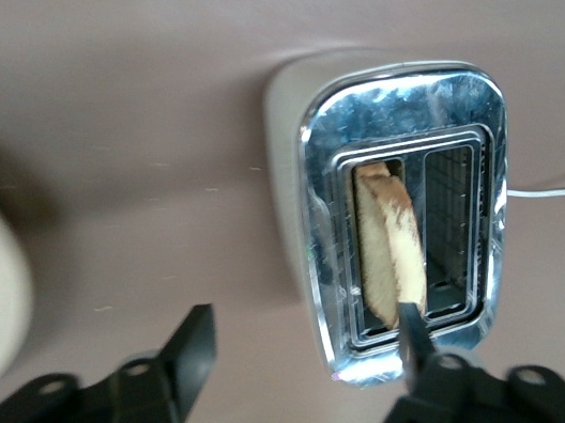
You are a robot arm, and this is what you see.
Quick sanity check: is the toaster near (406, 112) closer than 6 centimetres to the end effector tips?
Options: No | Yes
No
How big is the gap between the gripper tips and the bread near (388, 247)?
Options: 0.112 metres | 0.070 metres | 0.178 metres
0.112 metres
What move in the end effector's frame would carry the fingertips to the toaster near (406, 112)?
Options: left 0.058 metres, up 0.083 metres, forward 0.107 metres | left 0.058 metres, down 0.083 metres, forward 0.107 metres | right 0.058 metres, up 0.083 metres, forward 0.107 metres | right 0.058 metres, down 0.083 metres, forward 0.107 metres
right 0.058 metres, up 0.083 metres, forward 0.107 metres
